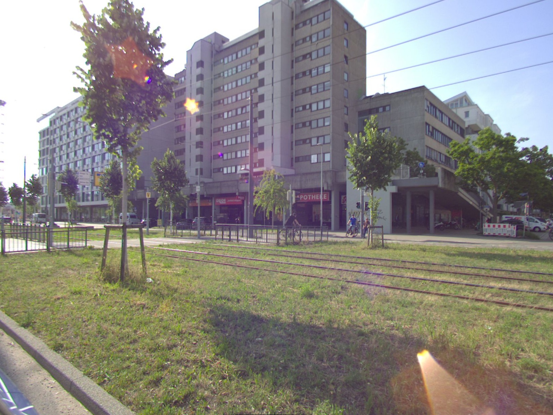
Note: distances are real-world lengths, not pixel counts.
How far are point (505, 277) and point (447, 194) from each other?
110 feet

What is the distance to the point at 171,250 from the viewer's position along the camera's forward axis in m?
14.9

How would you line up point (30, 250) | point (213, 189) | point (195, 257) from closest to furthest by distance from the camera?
point (195, 257)
point (30, 250)
point (213, 189)

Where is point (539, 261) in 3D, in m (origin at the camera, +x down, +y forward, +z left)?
(1.71, 11.40, -8.59)

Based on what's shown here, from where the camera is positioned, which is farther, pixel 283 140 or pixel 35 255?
pixel 283 140

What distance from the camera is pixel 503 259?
11.9 m

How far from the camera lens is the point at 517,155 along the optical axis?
30.5 m

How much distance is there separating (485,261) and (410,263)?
2537 millimetres

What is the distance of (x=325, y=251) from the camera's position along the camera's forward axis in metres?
14.9

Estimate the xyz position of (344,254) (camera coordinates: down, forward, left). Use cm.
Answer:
(182, 1380, -272)

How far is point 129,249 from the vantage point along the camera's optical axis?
15.2m

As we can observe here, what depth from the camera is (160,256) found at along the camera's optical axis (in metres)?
12.5

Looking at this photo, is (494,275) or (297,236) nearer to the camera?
(494,275)

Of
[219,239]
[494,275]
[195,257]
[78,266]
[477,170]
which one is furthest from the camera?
[477,170]

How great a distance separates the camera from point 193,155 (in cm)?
7255

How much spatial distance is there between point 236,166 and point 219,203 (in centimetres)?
1649

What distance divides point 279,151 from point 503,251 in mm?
45336

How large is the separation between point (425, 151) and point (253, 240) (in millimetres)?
41078

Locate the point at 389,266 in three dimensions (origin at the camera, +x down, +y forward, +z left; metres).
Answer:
(1.74, 10.55, -3.43)

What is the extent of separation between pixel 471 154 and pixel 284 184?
2024 centimetres

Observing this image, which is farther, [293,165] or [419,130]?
[293,165]

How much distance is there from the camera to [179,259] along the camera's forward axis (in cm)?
1175

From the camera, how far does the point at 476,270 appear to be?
9.85 m
